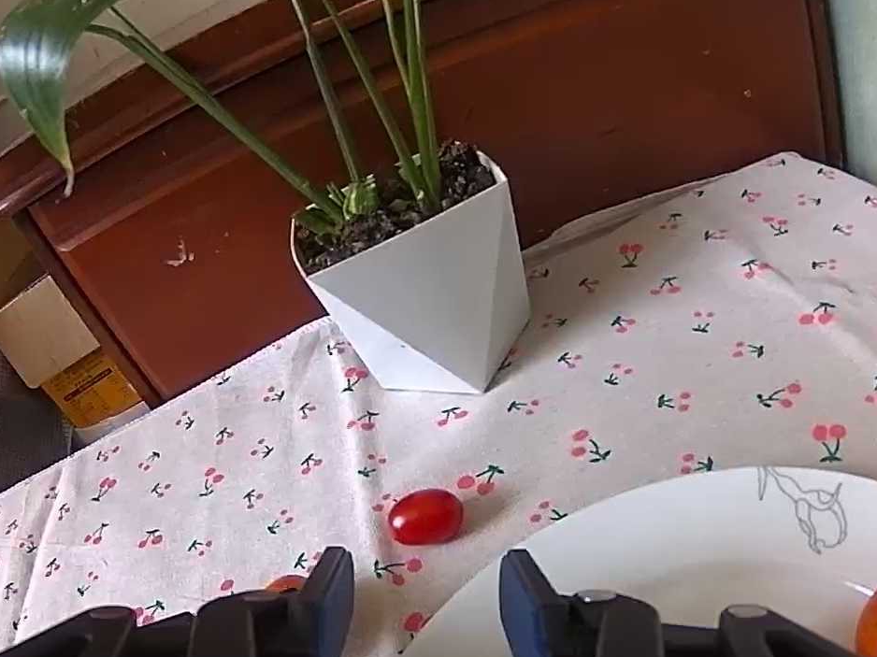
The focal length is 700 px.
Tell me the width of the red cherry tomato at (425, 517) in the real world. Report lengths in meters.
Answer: 0.027 m
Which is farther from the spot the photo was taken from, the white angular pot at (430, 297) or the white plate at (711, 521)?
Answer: The white angular pot
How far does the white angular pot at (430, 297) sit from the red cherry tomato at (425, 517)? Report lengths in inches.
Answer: 3.4 in
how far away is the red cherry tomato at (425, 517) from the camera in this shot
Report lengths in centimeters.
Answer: 24.1 cm
